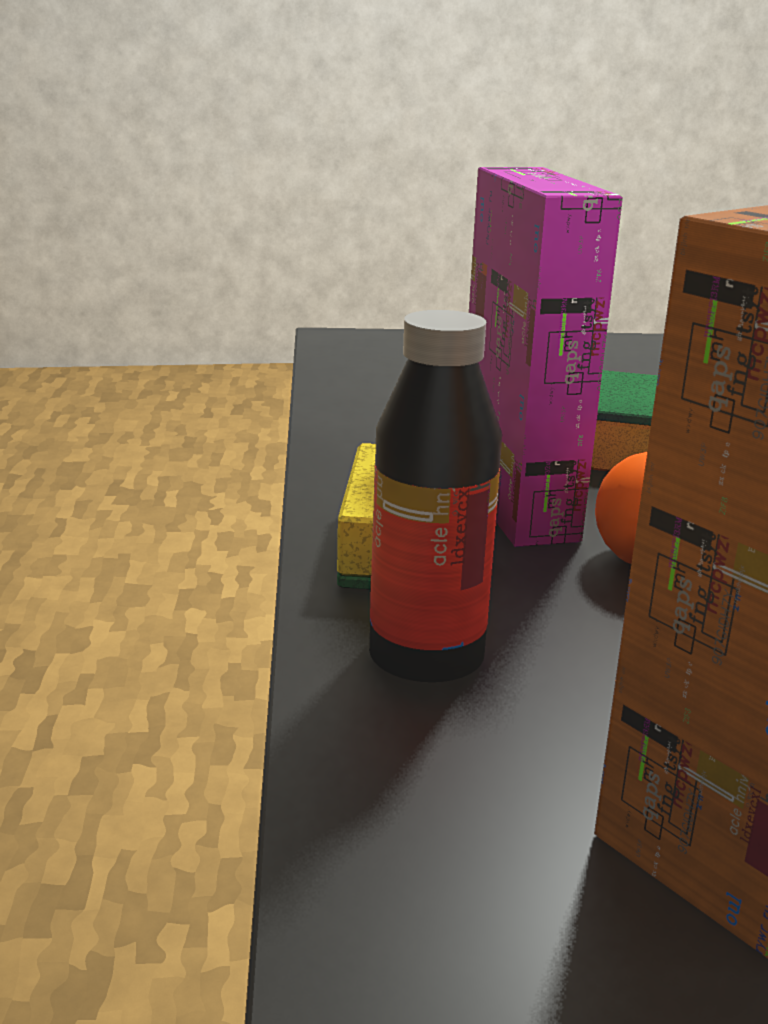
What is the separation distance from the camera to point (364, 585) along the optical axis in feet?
1.661

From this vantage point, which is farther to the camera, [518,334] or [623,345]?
[623,345]

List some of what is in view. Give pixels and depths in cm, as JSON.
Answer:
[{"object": "bottle", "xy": [435, 504], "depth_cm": 40.7}]

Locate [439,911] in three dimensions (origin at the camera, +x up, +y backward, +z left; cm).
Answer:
(-11.8, -32.7, -1.6)

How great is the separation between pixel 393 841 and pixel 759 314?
0.197 metres

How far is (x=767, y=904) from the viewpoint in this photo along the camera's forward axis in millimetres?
308

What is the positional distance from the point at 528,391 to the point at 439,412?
13.2 centimetres

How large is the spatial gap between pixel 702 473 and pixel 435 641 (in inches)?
6.51

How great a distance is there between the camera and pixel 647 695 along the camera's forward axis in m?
0.326

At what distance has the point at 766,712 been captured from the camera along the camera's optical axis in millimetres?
293

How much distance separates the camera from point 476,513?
1.357ft

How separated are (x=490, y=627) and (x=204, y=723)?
3.883 ft

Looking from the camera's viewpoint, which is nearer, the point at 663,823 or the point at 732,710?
the point at 732,710

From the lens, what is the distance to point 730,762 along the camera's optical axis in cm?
30.7

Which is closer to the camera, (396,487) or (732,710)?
(732,710)

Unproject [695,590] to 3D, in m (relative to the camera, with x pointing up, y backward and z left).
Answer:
(-0.022, -0.302, -0.085)

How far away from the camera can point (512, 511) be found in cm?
55.2

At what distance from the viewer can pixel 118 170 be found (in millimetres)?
2948
